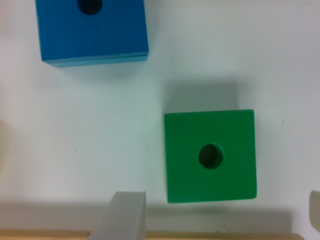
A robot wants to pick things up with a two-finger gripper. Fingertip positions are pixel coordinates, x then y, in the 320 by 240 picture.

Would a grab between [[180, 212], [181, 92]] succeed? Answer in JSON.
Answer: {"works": true}

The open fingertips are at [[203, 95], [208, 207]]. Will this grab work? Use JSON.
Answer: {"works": true}

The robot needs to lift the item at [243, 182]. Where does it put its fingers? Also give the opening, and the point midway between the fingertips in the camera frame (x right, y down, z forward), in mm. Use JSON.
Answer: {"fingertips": [[147, 154], [259, 149]], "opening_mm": 83, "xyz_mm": [31, 24, 226]}

